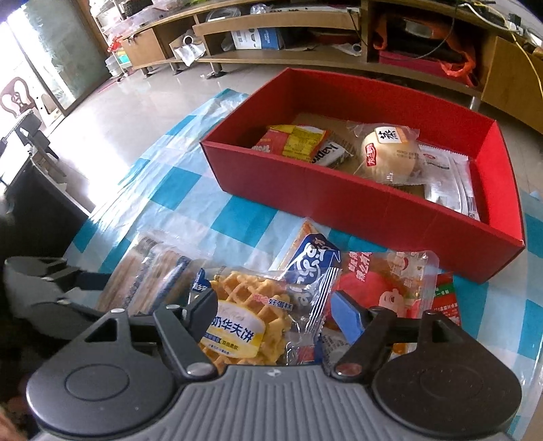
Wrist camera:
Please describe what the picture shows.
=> A dark gripper is positioned over several packaged items on a table with a blue and white patterned covering, beside an open red container holding more packets, with wooden shelving in the background.
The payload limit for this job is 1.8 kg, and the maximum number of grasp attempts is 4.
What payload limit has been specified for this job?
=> The specified payload limit is 1.8 kg.
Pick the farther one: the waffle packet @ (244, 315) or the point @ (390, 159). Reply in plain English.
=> Between the waffle packet @ (244, 315) and the point @ (390, 159), the more distant from the lens is the point @ (390, 159).
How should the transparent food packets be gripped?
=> Gently, to avoid crushing the contents.
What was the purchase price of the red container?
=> The photo cannot show this.
